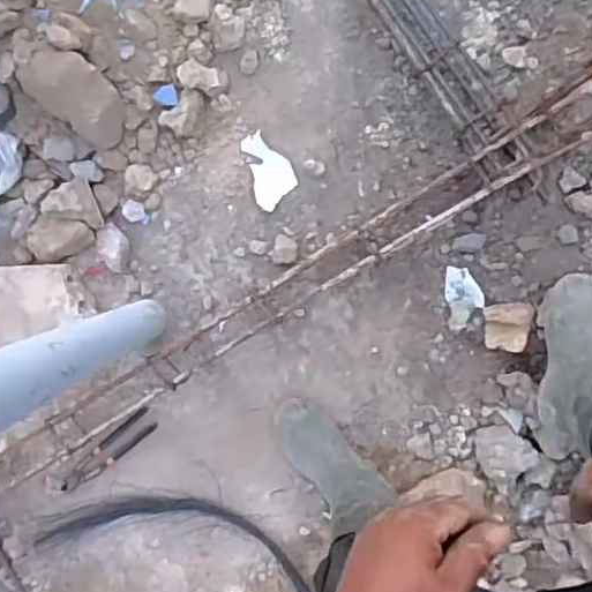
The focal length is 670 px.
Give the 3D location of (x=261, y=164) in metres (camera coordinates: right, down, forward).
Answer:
(-0.064, -0.244, 1.227)

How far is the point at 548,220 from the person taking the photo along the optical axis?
1187 mm

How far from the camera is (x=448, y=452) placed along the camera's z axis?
1.25m

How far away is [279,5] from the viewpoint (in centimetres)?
120.0

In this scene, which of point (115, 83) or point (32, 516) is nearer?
point (115, 83)

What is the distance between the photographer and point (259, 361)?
4.102ft

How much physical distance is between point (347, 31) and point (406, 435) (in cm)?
75.0

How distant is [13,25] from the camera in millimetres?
1060

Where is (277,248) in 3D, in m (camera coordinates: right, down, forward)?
(-0.034, -0.087, 1.222)

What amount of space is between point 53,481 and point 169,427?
0.786ft

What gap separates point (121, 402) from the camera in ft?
4.33

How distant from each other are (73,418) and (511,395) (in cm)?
80.2

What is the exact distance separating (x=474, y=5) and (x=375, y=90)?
0.23 meters

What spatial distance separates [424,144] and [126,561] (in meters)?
0.95

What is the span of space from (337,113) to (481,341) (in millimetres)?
486

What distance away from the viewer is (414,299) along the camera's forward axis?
1.23 metres

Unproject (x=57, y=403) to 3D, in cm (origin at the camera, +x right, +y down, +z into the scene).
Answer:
(-45.1, 20.1, 126.1)

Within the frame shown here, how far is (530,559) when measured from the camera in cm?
121.3

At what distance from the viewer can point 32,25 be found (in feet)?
3.54

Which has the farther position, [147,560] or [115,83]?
[147,560]
